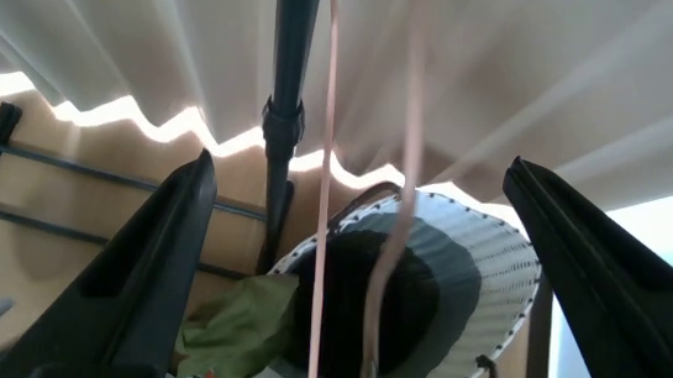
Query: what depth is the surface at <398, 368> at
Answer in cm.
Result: 83.3 cm
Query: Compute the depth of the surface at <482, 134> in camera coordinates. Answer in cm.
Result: 85.5 cm
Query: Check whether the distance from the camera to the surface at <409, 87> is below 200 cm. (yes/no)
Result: yes
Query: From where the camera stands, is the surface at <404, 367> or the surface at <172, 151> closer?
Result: the surface at <404, 367>
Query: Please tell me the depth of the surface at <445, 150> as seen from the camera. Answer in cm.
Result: 94.1 cm
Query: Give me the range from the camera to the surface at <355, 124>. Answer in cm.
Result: 88.8 cm
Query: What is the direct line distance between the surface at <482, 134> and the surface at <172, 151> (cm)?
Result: 73.2 cm
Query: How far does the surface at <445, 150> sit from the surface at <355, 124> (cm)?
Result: 22.6 cm
